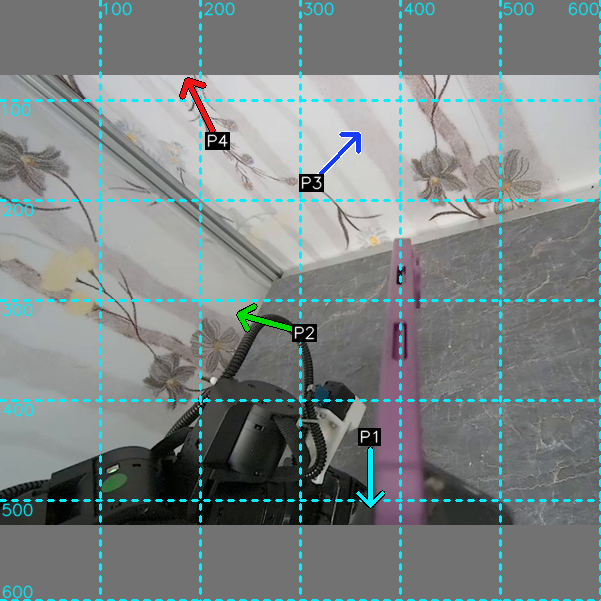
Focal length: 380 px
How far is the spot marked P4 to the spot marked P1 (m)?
They're about 0.700 m apart.
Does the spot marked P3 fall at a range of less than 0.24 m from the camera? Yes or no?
No.
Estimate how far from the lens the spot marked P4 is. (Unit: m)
It's about 0.656 m away.
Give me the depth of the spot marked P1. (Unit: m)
0.084 m or so.
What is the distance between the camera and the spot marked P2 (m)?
0.954 m, roughly.
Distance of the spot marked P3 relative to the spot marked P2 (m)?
That's roughly 0.503 m.
